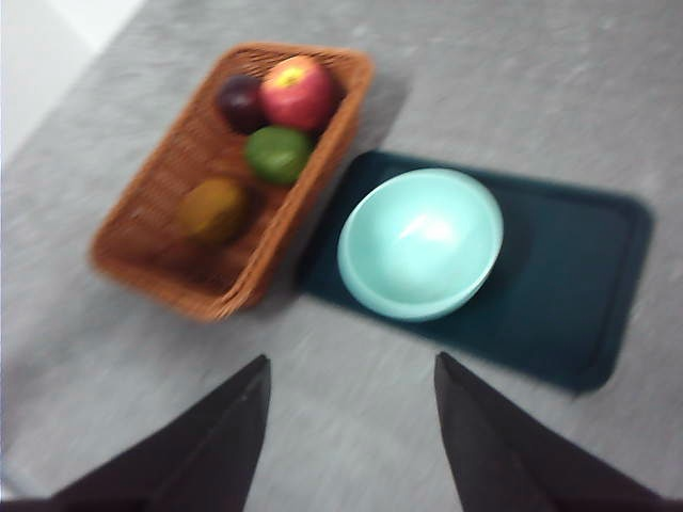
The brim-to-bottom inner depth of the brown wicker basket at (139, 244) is 5.5 cm.
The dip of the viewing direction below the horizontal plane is 56 deg.
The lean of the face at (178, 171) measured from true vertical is 22 deg.
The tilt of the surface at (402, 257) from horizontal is 24 deg.
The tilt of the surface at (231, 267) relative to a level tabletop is 2 deg.
